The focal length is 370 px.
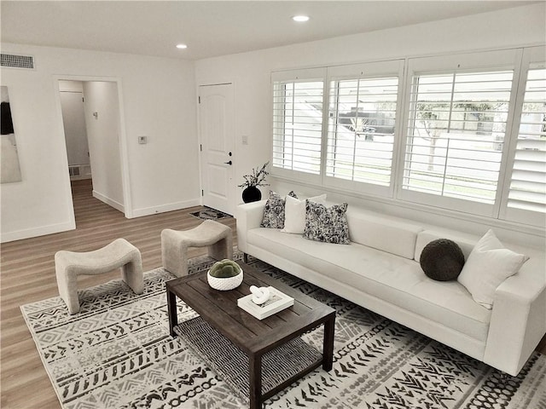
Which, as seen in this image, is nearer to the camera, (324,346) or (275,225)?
(324,346)

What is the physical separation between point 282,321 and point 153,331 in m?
1.19

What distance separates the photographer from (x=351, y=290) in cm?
300

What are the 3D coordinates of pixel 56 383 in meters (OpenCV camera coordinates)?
(-1.36, 1.13, 2.31)

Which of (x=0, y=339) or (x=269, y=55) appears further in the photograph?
(x=269, y=55)

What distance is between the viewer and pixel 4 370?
2.44 meters

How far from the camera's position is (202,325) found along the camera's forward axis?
9.42 feet

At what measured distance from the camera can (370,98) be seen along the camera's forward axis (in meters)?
3.71

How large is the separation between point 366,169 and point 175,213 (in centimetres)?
344

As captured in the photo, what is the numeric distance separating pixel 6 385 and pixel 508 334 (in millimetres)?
3078

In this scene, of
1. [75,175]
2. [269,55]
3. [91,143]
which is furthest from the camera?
[75,175]

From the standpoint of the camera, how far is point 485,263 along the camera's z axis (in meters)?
2.49

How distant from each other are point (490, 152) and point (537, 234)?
2.38 feet

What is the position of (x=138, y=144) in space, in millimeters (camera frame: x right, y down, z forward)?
(-2078, -930, 5695)

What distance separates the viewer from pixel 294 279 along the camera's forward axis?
3.78 meters

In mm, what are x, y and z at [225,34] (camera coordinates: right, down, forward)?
(-485, -1744, 3773)

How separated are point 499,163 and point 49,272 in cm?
440

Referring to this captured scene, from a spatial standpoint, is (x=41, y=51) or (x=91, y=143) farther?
(x=91, y=143)

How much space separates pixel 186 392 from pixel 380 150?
2734 millimetres

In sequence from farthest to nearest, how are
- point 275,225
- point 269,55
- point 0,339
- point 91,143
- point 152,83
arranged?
point 91,143
point 152,83
point 269,55
point 275,225
point 0,339

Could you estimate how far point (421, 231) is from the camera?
314cm

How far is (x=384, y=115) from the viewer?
11.9 ft

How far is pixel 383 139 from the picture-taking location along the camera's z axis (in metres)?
3.65
